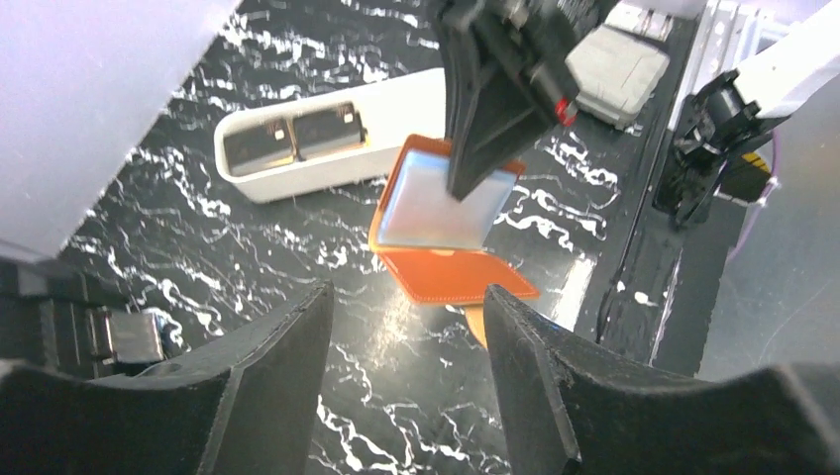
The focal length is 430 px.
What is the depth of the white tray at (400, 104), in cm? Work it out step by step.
Physical size ~ 12.7 cm
Opposite edges: (324, 94), (344, 183)
Size in the image = sqrt((344 - 324)**2 + (183 - 94)**2) = 91 px
Depth = focal length * physical size / size in the image = 430 * 12.7 / 91 = 60.0 cm
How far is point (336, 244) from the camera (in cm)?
59.5
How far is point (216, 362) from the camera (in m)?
0.079
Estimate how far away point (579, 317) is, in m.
0.546
